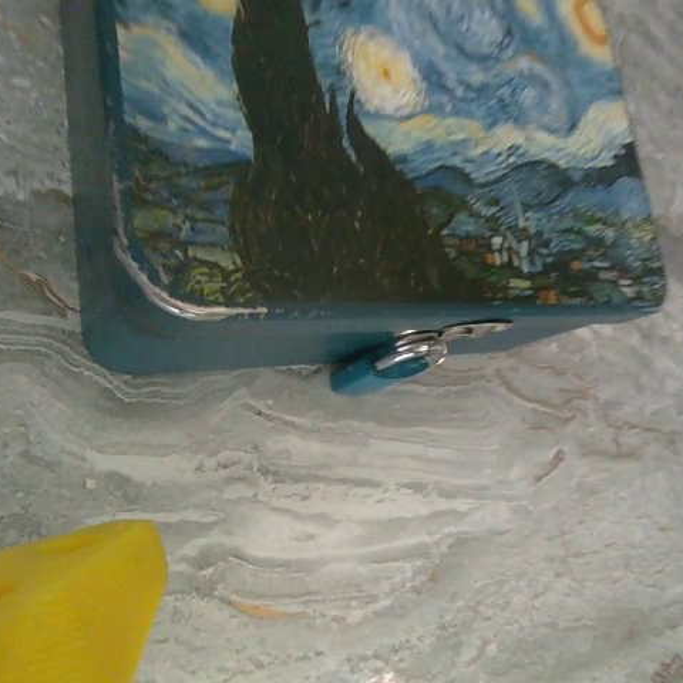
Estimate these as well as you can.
1. which way sideways does the starry night painting need to go in the picture to line up with the gripper?
Right.
2. Is the metal hasp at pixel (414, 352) past the 100 millimeters mark from the gripper's fingertips when measured in a straight line? (Y/N)
N.
3. Tell me if the metal hasp is up or down from the starry night painting in this photo.
Down.
